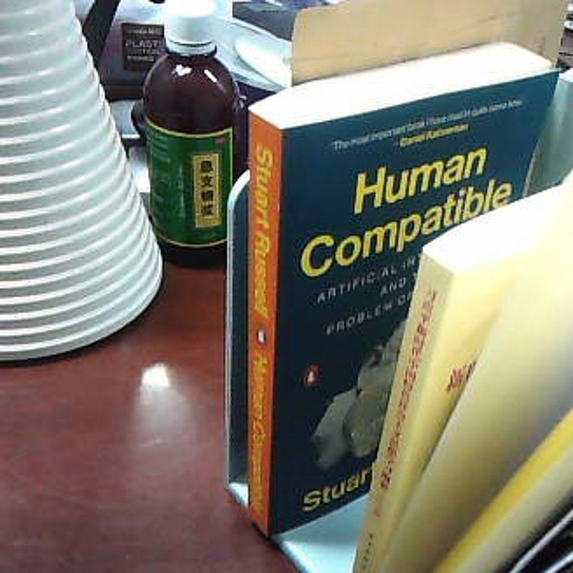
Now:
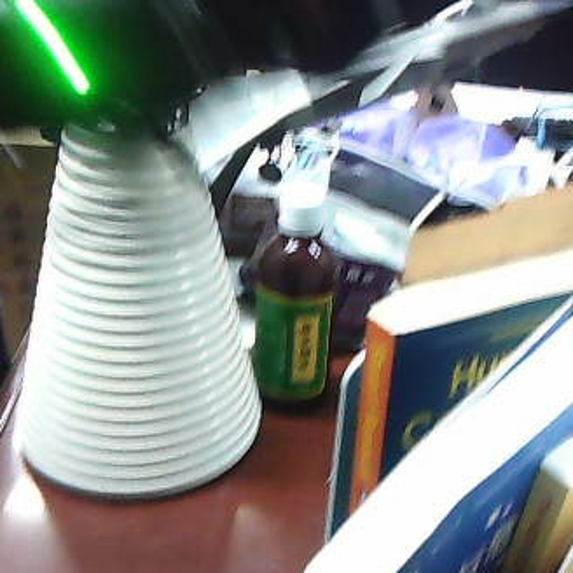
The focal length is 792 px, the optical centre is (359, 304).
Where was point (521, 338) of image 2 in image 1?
[434, 143]
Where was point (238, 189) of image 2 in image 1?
[123, 15]
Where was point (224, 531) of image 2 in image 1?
[125, 391]
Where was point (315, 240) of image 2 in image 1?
[210, 60]
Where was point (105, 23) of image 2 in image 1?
out of view
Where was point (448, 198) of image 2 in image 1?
hidden
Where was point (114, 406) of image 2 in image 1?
out of view
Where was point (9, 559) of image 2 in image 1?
out of view
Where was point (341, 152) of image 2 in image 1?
out of view
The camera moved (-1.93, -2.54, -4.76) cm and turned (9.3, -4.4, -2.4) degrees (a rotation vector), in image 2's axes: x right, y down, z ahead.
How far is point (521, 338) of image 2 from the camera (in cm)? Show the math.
Same point in image 1: (434, 143)
Lens distortion: small
Corrected for the turn = (434, 143) rotated by (-9.3, 4.4, 2.4) degrees = (498, 277)
Parallax in y = 277 − 338 = -61 px
Pixels from centre = 277 − 304 = -27 px
Depth = (focal length × move down − pixels from centre × move ahead) ÷ parallax = (792 × (-2.54) − (-27) × (-4.76)) ÷ (-61) = (-2011.68 − 128.52) ÷ (-61) = -2140.2 ÷ (-61) = 35.1 cm
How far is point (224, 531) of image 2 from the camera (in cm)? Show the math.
Same point in image 1: (125, 391)
Lens distortion: small
Corrected for the turn = (125, 391) rotated by (-9.3, 4.4, 2.4) degrees = (178, 513)
Parallax in x = 178 − 224 = -46 px
Pixels from centre = 178 − 359 = -181 px
Depth = (focal length × move right − pixels from centre × move ahead) ÷ parallax = (792 × (-1.93) − (-181) × (-4.76)) ÷ (-46) = (-1528.56 − 861.56) ÷ (-46) = -2390.12 ÷ (-46) = 52.0 cm
